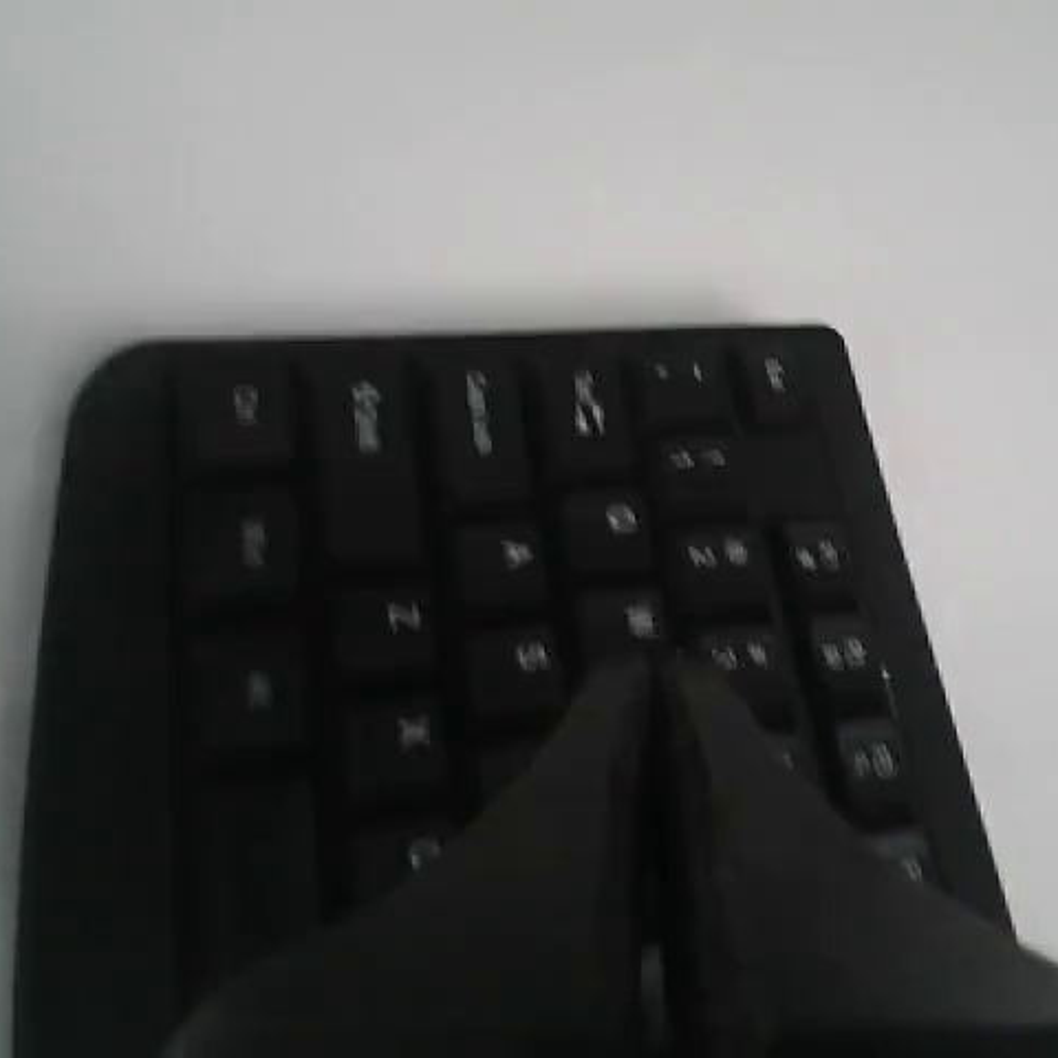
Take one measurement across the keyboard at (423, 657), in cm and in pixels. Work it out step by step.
Real size ~ 14.2 cm
Opposite edges: (37, 715), (911, 584)
Apparent size = sqrt((911 - 37)**2 + (715 - 584)**2) = 884 px
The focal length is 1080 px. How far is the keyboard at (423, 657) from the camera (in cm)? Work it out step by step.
Depth = focal length * real size / apparent size = 1080 * 14.2 / 884 = 17.3 cm
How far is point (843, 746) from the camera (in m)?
0.179
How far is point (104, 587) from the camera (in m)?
0.164
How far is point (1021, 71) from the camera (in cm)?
29.8
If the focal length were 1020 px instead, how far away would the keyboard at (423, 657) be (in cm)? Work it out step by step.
Depth = focal length * real size / apparent size = 1020 * 14.2 / 884 = 16.4 cm
